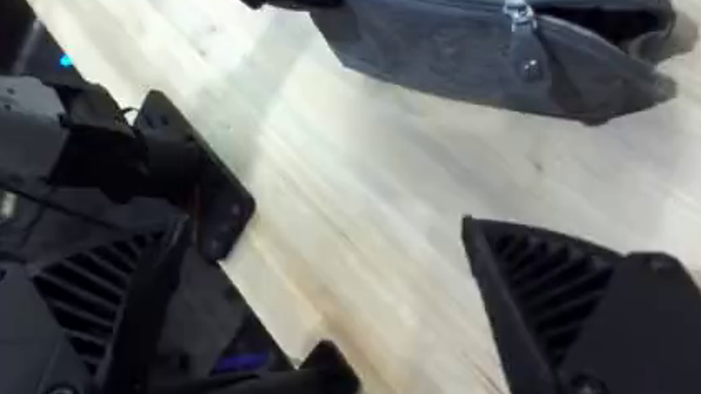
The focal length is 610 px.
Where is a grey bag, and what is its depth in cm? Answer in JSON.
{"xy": [524, 35], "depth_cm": 30.0}
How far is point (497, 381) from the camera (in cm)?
38.0
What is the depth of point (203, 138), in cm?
58.8
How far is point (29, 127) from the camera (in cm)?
43.2
